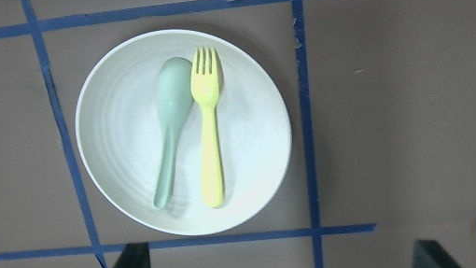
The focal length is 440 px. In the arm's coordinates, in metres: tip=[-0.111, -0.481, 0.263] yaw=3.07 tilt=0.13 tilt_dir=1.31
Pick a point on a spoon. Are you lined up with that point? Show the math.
Spoon: pixel (174, 96)
Going straight down, the gripper lands at: (274, 93)
Offset right in the image: about -0.091 m
Offset up in the image: about -0.001 m
Image right, in the arm's axes = (cos(yaw), sin(yaw)) = (cos(3.07), sin(3.07)) = (-0.997, 0.072)
Image up, in the arm's axes = (-sin(yaw), cos(yaw)) = (-0.072, -0.997)
Move = offset right * image right + offset up * image up = -0.091 * (-0.997, 0.072) + (-0.001) * (-0.072, -0.997) = (0.091, -0.006) m
Goal = tip + move = (-0.111, -0.481) + (0.091, -0.006) = (-0.020, -0.487) m
Length of the move = sqrt(0.091^2 + (-0.006)^2) = 0.091 m
Lined up (within 0.02 m)? 0.091 >= 0.02, so no
